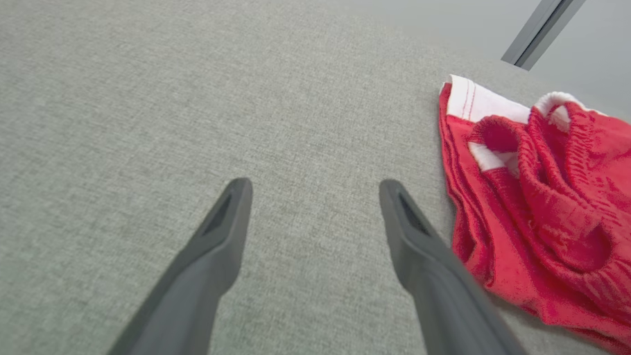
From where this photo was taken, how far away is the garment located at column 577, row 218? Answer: About 14.1 cm from the camera.
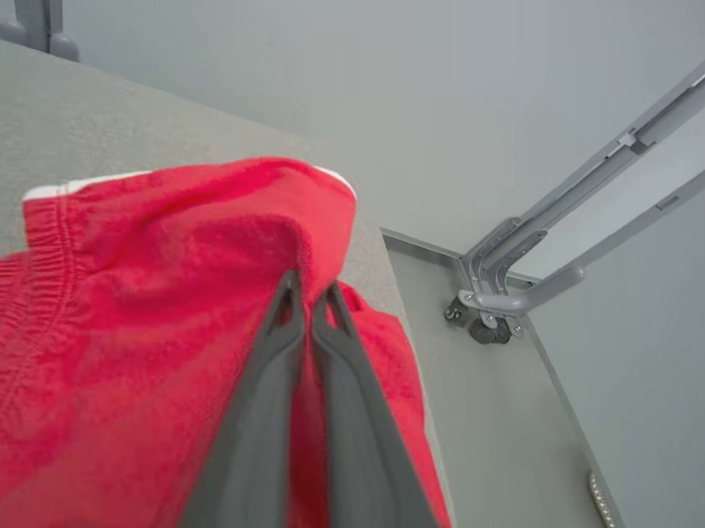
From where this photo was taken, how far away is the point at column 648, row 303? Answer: About 76.8 cm from the camera.
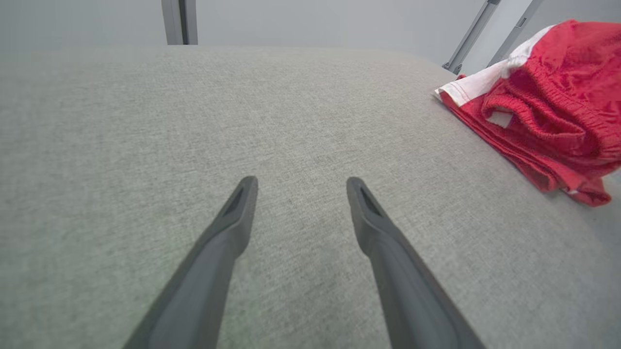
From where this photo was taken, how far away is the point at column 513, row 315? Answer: About 12.0 cm from the camera.
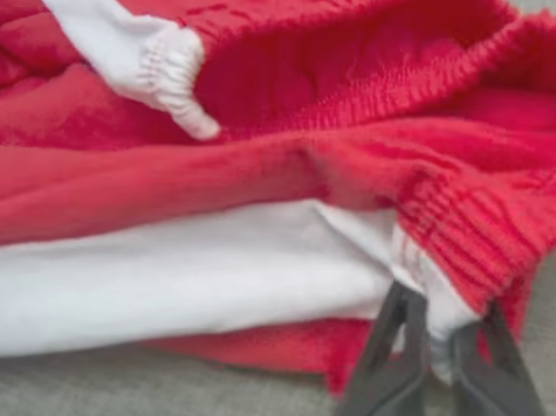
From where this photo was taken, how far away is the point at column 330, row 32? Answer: About 15.0 cm from the camera.
